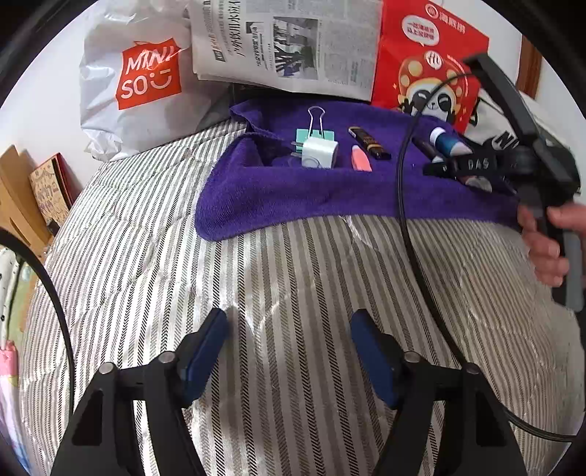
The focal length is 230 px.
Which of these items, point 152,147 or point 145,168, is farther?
point 152,147

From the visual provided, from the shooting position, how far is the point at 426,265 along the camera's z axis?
14.6 centimetres

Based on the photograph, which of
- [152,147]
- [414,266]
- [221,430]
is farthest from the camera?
[152,147]

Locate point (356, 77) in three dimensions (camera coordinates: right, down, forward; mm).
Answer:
(100, -261, 245)

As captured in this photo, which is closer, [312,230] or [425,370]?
[425,370]

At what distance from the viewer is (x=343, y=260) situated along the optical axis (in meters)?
0.147

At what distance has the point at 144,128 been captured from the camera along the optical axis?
0.712ft

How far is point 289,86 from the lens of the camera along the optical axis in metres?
0.229

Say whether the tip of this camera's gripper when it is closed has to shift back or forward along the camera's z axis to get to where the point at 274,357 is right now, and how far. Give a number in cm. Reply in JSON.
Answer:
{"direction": "back", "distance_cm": 2.2}

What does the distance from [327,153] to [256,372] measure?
178 mm

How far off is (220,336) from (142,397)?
0.162ft

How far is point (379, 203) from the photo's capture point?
0.535ft

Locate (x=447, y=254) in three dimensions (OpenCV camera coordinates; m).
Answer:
(0.131, 0.000, 0.151)

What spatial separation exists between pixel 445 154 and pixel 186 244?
359 millimetres

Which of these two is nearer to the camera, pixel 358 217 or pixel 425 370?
pixel 425 370

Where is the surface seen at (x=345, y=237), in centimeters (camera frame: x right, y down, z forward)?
(4.1, -1.2, 15.9)

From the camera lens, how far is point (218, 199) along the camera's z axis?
0.480ft

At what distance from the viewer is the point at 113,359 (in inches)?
3.81

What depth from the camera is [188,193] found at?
0.188 m

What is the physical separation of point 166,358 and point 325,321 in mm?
84

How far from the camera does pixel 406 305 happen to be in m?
0.127

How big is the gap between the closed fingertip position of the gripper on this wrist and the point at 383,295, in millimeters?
61

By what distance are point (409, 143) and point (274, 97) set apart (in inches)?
8.07

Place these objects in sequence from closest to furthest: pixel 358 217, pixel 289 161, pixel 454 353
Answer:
1. pixel 454 353
2. pixel 358 217
3. pixel 289 161

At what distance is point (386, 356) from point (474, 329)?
0.104 metres

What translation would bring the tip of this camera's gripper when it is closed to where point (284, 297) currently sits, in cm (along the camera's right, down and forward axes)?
(-0.2, -0.9, -0.1)

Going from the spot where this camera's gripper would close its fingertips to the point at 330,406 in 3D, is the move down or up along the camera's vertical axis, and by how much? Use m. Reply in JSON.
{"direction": "down", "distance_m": 0.041}
